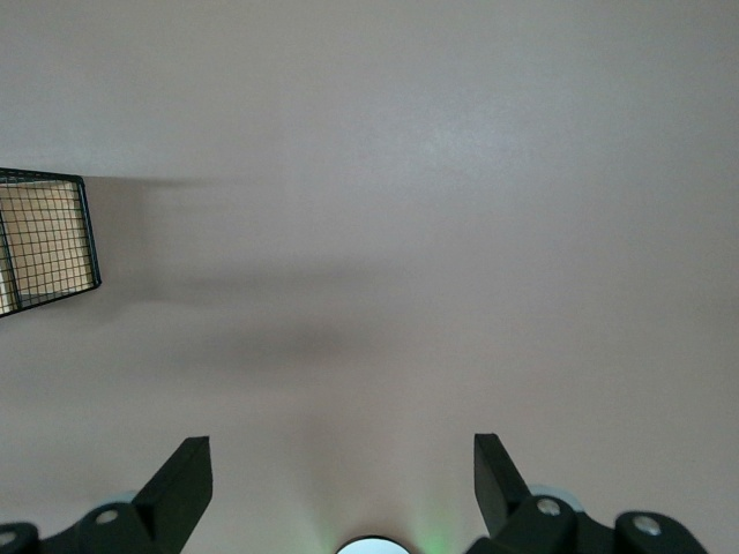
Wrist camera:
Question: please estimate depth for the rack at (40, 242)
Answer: roughly 538 millimetres

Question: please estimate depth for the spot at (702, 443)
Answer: roughly 665 millimetres

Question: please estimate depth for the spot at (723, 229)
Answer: roughly 607 millimetres

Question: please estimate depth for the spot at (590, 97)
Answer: roughly 581 millimetres

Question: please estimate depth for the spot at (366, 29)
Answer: roughly 574 millimetres

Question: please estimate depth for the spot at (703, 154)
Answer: roughly 590 millimetres

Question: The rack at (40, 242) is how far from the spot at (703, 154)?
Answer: roughly 855 millimetres

